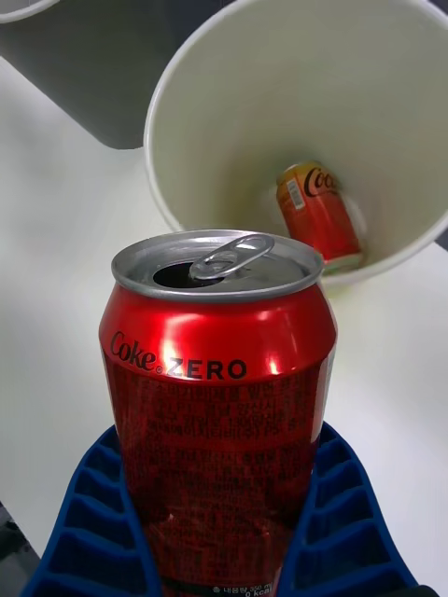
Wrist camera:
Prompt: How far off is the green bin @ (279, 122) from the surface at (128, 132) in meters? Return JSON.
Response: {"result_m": 0.218}

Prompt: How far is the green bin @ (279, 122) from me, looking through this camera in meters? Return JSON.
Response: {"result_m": 0.347}

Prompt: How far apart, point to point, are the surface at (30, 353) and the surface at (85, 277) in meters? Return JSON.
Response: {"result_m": 0.126}

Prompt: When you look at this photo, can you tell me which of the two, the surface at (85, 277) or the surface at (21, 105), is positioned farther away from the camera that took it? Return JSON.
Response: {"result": "surface at (21, 105)"}

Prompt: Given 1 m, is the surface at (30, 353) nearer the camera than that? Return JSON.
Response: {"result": true}

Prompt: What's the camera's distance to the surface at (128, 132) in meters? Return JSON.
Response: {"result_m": 0.469}

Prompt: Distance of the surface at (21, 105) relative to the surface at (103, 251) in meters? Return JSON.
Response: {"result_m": 0.298}

